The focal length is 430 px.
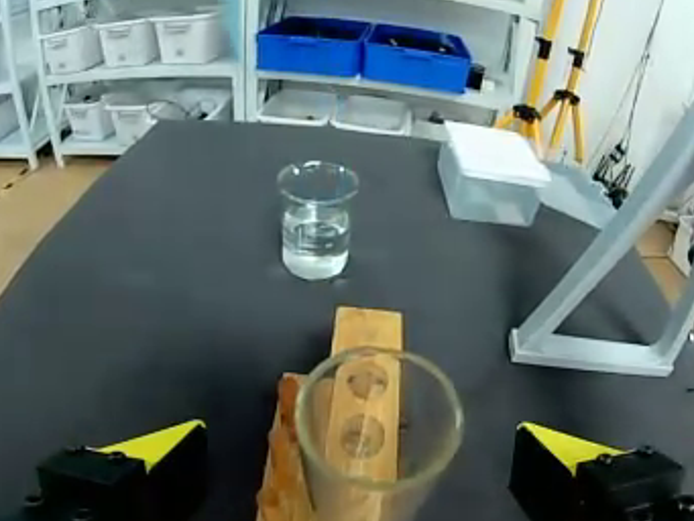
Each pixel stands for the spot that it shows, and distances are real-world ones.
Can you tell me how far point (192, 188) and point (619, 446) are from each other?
0.49 metres

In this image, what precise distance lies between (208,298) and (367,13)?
2.05m

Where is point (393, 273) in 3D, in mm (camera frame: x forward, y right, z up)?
(385, 42, -12)

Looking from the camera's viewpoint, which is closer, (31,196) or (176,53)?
(176,53)

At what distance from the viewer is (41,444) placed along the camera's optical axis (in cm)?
22.1

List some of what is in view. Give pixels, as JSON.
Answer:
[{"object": "upright test tube", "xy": [371, 515]}]

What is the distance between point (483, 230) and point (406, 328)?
0.17 m

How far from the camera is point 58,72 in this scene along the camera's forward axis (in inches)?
66.02

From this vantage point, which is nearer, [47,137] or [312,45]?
[312,45]

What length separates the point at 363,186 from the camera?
499mm

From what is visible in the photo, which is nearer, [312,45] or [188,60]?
[312,45]

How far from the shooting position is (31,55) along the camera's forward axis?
6.513 feet

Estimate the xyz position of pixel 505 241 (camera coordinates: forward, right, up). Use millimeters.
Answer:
(436, 169, 22)

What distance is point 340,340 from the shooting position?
212 millimetres

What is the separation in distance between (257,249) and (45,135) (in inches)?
100.49

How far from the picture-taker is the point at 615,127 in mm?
2052

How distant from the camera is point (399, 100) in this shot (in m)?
2.07

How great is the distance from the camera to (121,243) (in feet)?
1.28
